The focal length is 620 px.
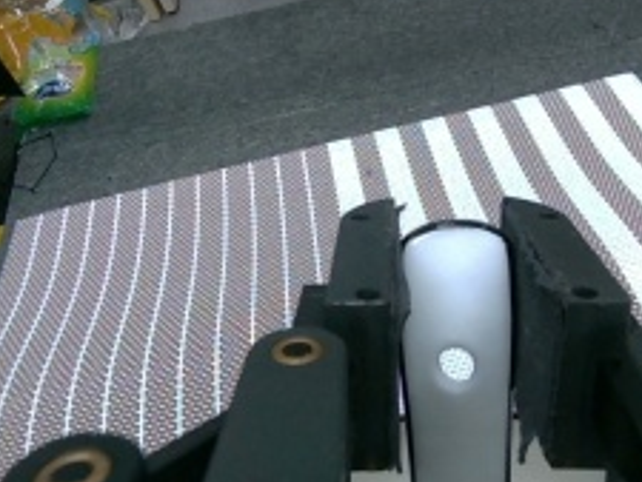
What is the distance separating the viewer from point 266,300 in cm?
24.2

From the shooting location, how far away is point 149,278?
0.265 meters

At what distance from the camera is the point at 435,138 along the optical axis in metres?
0.277

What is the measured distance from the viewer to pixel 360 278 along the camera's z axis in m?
0.082

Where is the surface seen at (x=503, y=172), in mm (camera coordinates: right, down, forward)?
(77, -29, 253)

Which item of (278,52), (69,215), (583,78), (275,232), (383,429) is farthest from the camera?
(278,52)

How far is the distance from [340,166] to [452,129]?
5.4 cm

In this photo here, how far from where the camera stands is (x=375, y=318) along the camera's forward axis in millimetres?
76

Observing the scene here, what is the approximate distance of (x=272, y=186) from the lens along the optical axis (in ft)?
0.926

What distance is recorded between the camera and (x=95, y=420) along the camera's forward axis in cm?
21.8

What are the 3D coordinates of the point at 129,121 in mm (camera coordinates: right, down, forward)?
(-382, -245, 1299)

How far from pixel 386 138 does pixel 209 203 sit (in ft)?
0.281

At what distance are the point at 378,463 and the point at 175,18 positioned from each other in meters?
1.536

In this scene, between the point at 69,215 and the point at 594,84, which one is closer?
the point at 594,84

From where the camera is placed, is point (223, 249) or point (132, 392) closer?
point (132, 392)

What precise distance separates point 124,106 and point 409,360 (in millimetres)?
1340

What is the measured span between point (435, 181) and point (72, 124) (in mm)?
1226

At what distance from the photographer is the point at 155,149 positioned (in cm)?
123.8

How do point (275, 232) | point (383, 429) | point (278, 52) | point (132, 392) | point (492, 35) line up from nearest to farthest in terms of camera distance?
point (383, 429)
point (132, 392)
point (275, 232)
point (492, 35)
point (278, 52)

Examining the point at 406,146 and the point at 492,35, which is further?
the point at 492,35

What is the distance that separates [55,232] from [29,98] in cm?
119.4

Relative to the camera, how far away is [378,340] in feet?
0.253

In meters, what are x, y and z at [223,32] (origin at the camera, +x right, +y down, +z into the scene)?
(-0.214, -0.470, 1.405)
